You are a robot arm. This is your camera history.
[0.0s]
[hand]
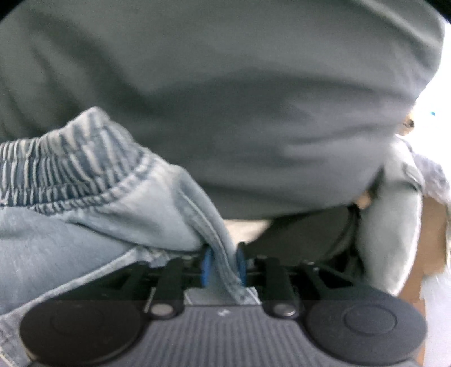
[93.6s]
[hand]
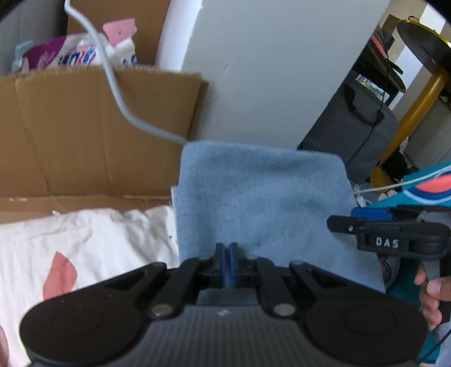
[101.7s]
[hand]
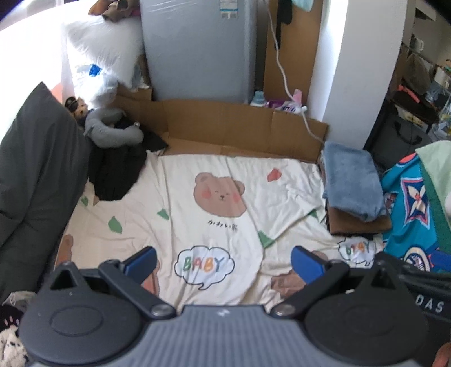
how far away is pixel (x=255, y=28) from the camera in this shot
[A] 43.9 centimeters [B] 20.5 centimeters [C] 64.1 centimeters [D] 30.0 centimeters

C

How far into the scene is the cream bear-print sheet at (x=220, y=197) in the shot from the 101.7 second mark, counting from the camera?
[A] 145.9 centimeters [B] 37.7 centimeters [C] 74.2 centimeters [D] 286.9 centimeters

C

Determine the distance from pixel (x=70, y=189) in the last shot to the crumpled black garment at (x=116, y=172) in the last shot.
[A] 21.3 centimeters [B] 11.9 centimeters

A

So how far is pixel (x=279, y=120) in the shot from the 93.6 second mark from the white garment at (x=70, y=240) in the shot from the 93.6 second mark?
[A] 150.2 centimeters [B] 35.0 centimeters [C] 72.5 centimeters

B

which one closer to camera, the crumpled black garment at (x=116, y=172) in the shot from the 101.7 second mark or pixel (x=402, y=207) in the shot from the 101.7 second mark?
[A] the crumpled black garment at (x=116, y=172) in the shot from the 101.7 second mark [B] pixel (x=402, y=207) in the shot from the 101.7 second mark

B

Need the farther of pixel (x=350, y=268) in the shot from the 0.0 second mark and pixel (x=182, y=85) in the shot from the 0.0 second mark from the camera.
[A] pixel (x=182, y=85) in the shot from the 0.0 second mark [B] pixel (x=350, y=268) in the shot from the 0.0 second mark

B

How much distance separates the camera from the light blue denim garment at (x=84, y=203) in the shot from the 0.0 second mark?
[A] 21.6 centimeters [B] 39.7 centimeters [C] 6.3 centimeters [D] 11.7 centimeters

D

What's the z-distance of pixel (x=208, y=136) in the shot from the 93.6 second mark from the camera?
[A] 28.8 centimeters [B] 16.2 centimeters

A

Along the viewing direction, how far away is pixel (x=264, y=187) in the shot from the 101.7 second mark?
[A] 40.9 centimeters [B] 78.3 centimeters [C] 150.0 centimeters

B

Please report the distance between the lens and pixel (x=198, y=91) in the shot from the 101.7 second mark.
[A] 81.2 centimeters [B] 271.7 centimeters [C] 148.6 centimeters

A

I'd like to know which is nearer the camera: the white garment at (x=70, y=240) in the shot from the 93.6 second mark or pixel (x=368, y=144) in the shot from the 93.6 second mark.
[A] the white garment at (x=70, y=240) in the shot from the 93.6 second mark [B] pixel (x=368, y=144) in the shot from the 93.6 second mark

A

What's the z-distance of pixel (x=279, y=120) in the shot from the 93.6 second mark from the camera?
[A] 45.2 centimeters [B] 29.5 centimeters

B

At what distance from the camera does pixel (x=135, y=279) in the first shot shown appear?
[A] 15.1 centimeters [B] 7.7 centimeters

B

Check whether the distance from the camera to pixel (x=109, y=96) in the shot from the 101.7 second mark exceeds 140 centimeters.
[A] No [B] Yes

A

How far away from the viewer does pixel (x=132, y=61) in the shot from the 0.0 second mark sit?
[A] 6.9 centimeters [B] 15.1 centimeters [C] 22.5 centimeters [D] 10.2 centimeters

D

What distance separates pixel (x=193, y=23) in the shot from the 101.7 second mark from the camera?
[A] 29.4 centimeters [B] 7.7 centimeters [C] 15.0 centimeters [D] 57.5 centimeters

D

